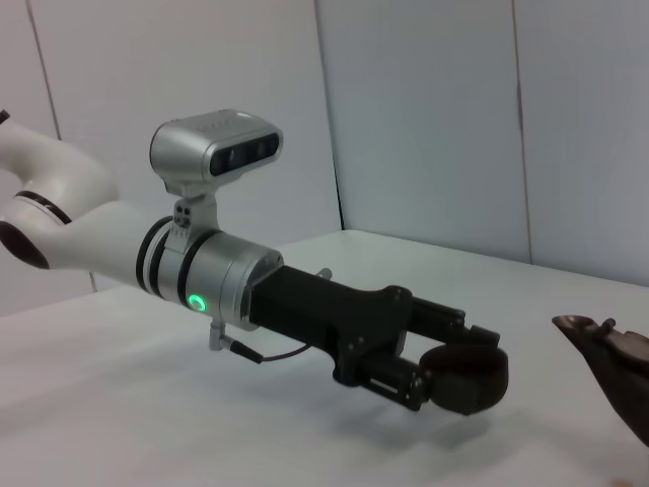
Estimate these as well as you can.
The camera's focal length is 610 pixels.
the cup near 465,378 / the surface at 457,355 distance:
2 centimetres.
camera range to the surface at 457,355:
36 centimetres.
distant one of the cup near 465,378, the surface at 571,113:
The surface at 571,113.
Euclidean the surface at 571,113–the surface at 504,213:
15 centimetres.
